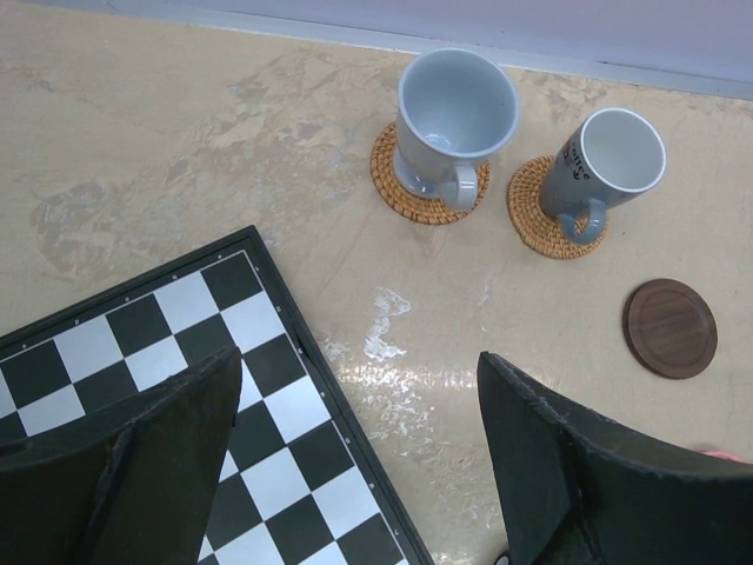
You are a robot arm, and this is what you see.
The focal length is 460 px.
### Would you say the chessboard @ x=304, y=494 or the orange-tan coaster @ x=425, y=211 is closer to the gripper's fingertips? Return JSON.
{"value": "chessboard"}

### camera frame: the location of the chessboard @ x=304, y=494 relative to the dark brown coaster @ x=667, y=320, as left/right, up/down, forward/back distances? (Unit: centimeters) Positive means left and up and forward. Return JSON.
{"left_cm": 30.7, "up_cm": -11.3, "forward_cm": -9.0}

